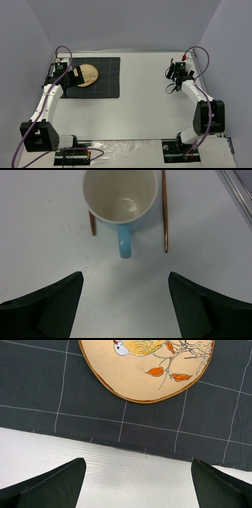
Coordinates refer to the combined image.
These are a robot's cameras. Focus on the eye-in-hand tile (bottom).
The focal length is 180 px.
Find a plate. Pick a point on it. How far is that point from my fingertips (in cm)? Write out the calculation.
Where the fingertips would meet: pixel (138, 462), depth ≈ 14.9 cm
Plate: pixel (147, 360), depth ≈ 27.2 cm
Ahead = object depth − fingertip depth = 27.2 − 14.9 = 12.3 cm
Right of the fingertips ≈ 0.9 cm
Down from the fingertips ≈ -14.0 cm
Straight-line distance = √(ahead² + right² + down²) = √(12.3² + 0.9² + (-14.0)²) = 18.7 cm
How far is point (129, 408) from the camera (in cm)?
28.4
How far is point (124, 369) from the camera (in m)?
0.268
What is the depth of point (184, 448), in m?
0.311
